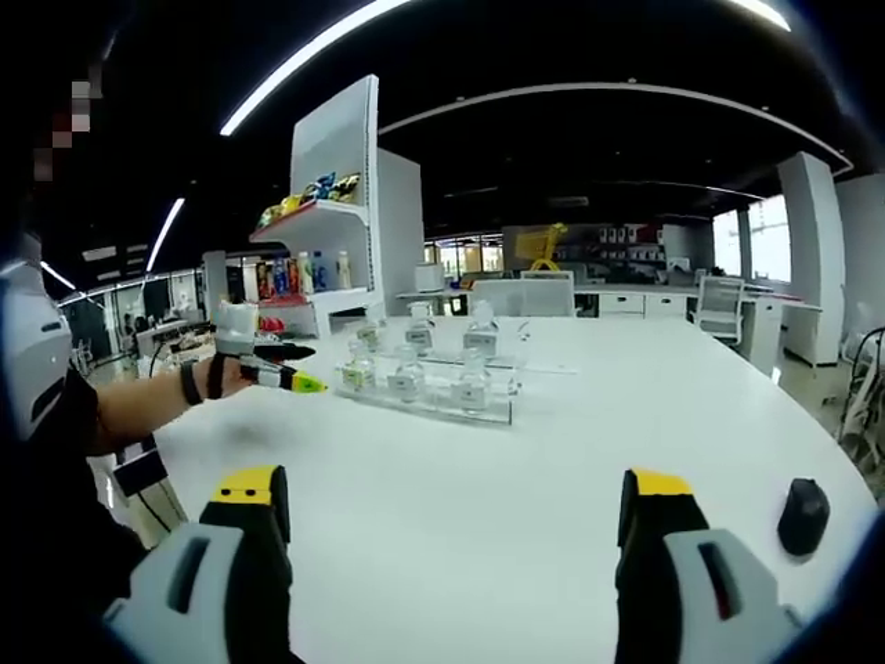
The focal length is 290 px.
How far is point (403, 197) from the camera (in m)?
3.468
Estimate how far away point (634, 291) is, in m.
2.187
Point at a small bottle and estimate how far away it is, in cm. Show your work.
Position in the image: (407, 383)
Endpoints: (406, 345), (406, 401)
Apparent size = 401 - 345 = 56 px
Real size ≈ 8.9 cm
Depth = focal length · real size / apparent size = 290 · 8.9 / 56 = 46.1 cm
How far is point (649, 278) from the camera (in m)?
4.342
